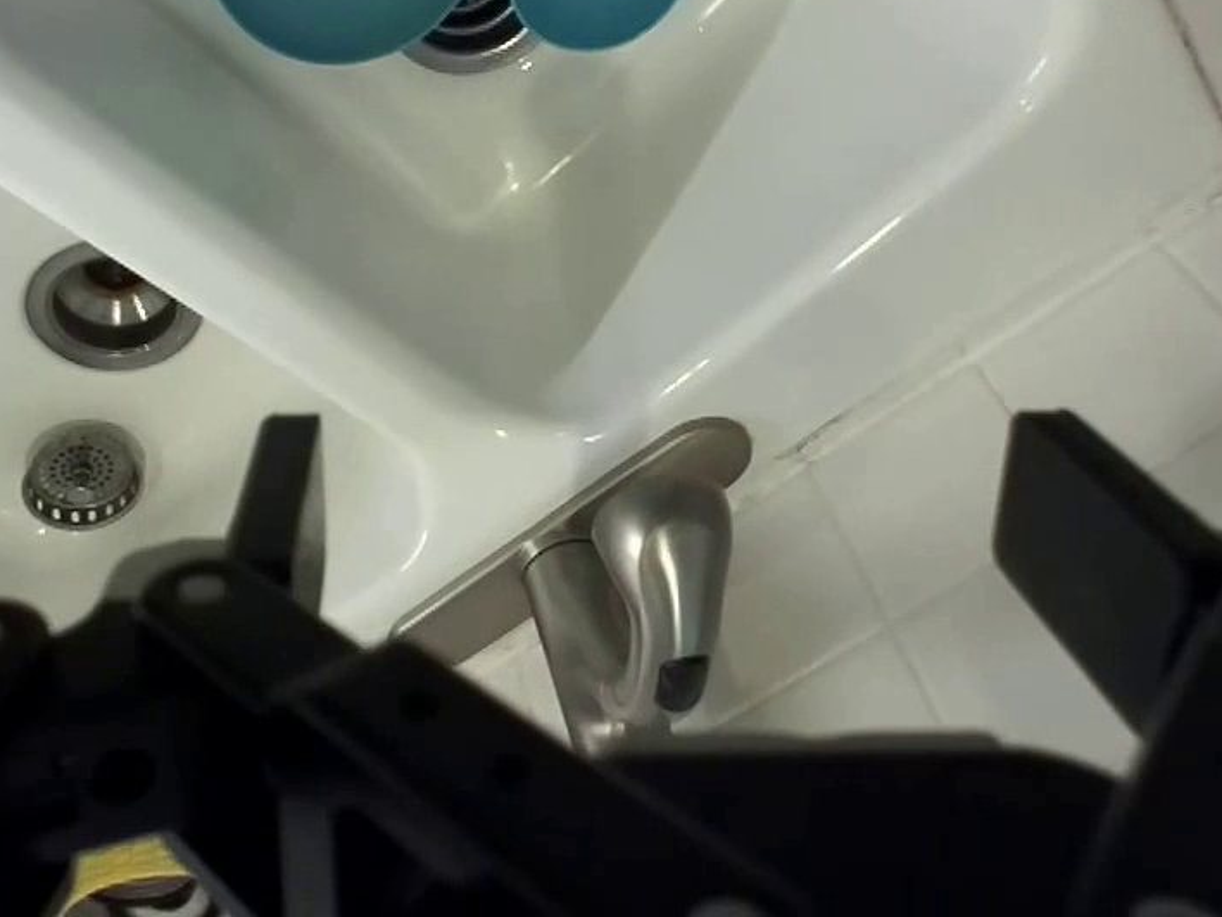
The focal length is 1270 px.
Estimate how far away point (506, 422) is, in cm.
70.9
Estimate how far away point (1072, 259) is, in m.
0.675
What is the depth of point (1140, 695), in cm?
13.2
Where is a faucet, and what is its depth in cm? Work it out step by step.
Position in the image: (627, 569)
Edges: (610, 493), (677, 715)
Size in pixels = √((677 - 610)² + (715 - 493)²) = 232 px
True size ≈ 9.0 cm
Depth = focal length × true size / size in pixels = 1270 × 9.0 / 232 = 49.3 cm
